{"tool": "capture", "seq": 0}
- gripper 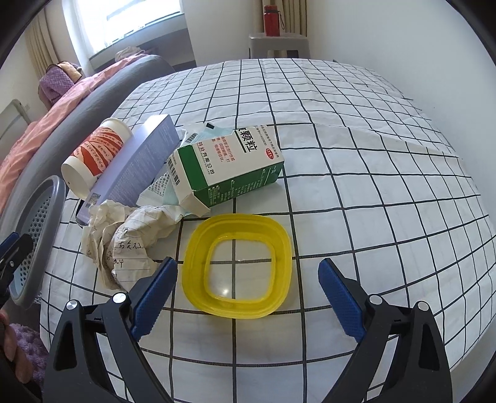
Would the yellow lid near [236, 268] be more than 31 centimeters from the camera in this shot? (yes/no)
no
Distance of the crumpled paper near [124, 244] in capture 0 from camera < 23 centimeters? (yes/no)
yes
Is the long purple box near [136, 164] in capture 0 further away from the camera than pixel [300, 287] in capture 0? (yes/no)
yes
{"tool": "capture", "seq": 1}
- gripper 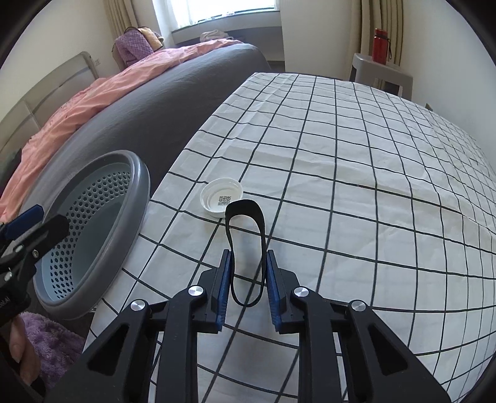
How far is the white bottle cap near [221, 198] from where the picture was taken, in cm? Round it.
18 centimeters
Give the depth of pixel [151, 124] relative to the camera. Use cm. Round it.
41 centimeters
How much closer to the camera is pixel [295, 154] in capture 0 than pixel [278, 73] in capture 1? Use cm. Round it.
19 centimeters
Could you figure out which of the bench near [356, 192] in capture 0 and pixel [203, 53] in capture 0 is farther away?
pixel [203, 53] in capture 0
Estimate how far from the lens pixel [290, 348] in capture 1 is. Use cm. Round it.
10 centimeters
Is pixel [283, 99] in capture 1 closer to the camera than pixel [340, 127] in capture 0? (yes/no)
no
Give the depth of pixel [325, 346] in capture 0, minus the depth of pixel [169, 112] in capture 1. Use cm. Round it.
-36 centimeters
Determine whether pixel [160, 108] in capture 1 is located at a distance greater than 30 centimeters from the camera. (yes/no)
yes
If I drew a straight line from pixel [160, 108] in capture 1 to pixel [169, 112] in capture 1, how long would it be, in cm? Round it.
3 centimeters
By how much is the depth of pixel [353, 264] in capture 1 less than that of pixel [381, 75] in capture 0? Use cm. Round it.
23 centimeters
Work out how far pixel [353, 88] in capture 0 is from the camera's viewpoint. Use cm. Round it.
28 centimeters
